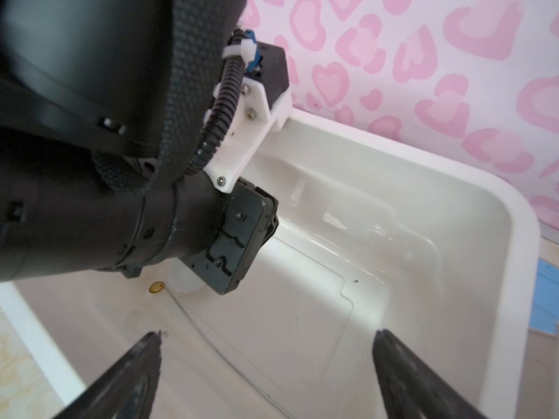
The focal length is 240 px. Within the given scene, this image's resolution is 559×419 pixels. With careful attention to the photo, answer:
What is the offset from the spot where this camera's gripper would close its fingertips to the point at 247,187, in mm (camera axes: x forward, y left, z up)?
(51, 14, 64)

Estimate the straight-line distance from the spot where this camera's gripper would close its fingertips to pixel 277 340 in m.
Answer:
0.201

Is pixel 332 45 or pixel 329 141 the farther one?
pixel 332 45

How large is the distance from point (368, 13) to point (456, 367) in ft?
1.191

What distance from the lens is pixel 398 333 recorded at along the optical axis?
224mm

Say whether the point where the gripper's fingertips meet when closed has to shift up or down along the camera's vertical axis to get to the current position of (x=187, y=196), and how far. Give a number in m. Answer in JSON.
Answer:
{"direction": "up", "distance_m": 0.057}

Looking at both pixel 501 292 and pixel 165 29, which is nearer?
pixel 165 29

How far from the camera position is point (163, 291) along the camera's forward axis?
314 mm

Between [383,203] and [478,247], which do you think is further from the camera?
[383,203]

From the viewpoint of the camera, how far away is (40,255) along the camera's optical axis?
6.9cm

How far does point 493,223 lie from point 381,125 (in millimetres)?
285

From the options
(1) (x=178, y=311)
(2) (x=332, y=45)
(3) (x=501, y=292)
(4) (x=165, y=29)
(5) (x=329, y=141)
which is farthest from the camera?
(2) (x=332, y=45)

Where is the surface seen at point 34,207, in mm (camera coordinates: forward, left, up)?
(64, 71, 0)

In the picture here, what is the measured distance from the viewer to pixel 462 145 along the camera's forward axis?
342mm

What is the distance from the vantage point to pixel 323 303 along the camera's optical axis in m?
0.288

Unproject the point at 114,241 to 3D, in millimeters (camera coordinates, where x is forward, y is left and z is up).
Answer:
(88, 65, -12)

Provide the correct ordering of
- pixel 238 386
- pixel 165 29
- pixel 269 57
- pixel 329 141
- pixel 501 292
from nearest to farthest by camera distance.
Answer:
pixel 165 29
pixel 501 292
pixel 269 57
pixel 329 141
pixel 238 386

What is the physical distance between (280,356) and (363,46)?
39.5cm

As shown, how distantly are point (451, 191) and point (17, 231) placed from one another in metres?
0.221

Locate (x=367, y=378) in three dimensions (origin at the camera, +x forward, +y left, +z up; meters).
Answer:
(0.243, -0.088, -0.160)

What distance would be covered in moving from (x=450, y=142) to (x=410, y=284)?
0.720 ft

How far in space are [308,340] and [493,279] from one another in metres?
0.190

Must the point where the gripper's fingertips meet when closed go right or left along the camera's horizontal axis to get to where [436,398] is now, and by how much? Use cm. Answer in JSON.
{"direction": "right", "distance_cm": 4.8}

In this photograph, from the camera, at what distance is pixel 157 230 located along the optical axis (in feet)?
0.345

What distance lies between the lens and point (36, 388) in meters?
0.269

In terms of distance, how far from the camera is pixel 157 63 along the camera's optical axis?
0.190ft

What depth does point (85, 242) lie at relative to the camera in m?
0.079
